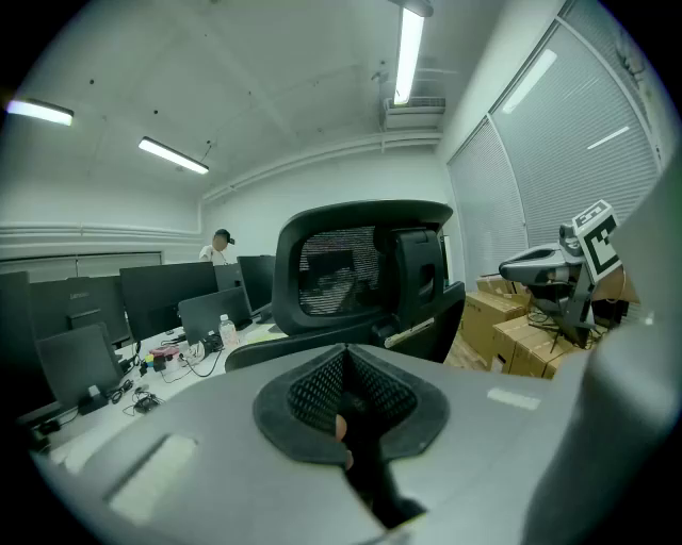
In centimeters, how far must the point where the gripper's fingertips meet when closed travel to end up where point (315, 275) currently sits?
11.4

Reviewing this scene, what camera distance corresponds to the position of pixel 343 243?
197 mm

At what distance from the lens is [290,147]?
94.20 inches

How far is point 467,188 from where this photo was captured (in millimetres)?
1801

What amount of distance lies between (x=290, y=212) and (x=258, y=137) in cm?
138.8

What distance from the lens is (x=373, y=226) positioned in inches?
7.51

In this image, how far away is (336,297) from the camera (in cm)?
21.7

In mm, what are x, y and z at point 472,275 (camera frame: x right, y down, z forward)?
(2009, 89, 2091)

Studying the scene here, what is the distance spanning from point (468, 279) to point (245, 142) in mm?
4260

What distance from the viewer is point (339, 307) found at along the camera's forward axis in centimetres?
22.1

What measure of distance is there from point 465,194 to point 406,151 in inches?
48.33

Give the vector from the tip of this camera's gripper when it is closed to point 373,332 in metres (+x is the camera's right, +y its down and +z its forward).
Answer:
(0.032, 0.030, 0.090)

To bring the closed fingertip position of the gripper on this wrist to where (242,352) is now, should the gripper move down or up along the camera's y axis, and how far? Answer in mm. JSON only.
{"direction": "down", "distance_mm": 52}

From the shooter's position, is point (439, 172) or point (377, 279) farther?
point (439, 172)

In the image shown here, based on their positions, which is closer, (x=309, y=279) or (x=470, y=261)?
(x=309, y=279)

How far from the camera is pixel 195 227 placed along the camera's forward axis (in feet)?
8.218

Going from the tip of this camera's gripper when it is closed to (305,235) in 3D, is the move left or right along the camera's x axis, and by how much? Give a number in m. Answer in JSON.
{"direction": "left", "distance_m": 0.050}

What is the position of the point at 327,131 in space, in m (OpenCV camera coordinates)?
(-0.248, -2.304, 2.184)

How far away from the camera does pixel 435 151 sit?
85.80 inches

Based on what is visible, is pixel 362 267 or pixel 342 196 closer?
pixel 362 267

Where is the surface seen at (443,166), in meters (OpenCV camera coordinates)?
(1.651, -1.684, 2.103)

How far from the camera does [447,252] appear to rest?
6.174ft

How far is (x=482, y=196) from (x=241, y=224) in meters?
4.013

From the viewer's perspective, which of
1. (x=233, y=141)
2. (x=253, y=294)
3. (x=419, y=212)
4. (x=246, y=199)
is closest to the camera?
(x=419, y=212)

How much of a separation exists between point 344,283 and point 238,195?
369.2 centimetres

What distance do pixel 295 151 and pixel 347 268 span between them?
9.077 feet

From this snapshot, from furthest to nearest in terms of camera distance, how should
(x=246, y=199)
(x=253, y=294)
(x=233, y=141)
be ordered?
(x=246, y=199) → (x=233, y=141) → (x=253, y=294)
